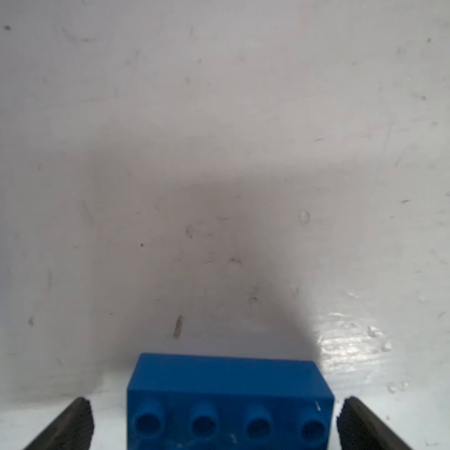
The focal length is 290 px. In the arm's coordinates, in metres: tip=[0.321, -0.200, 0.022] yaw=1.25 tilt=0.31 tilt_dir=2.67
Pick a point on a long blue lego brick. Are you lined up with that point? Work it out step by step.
Long blue lego brick: pixel (229, 423)
Going straight down, the gripper lands at: (214, 410)
Error right in the picture ~ 0.003 m
Error up in the picture ~ 0.002 m
Picture right, in the arm's axes = (cos(yaw), sin(yaw)) = (cos(1.25), sin(1.25)) = (0.315, 0.949)
Picture up, in the arm's axes = (-sin(yaw), cos(yaw)) = (-0.949, 0.315)
Move = error right * picture right + error up * picture up = 0.003 * (0.315, 0.949) + 0.002 * (-0.949, 0.315) = (-0.001, 0.003) m
New position = tip + move = (0.321, -0.200) + (-0.001, 0.003) = (0.320, -0.197) m
Length of the move = sqrt((-0.001)**2 + 0.003**2) = 0.003 m
Lined up (within 0.02 m)? 0.003 < 0.02, so yes
